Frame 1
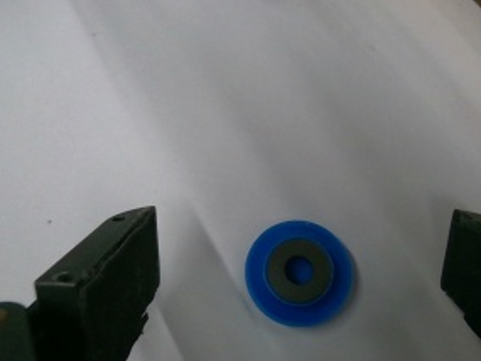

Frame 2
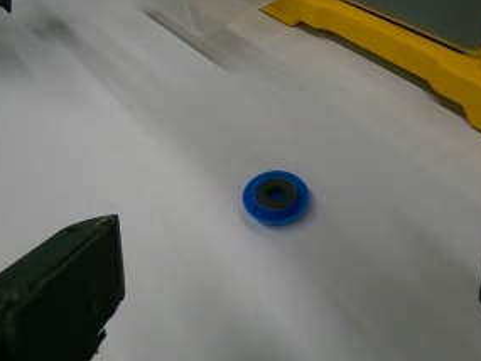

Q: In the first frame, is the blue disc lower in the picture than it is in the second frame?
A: yes
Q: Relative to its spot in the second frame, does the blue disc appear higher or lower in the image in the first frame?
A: lower
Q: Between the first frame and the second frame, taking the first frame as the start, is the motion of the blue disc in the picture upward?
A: yes
